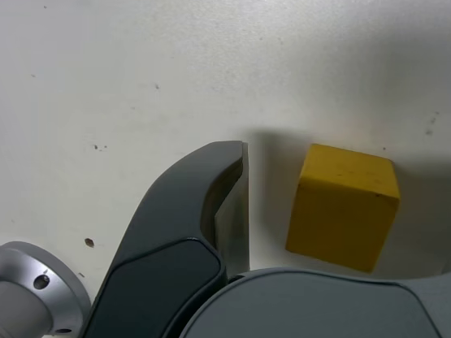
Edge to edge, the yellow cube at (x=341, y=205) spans 38 millimeters.
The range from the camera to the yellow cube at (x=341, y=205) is 122 millimeters.
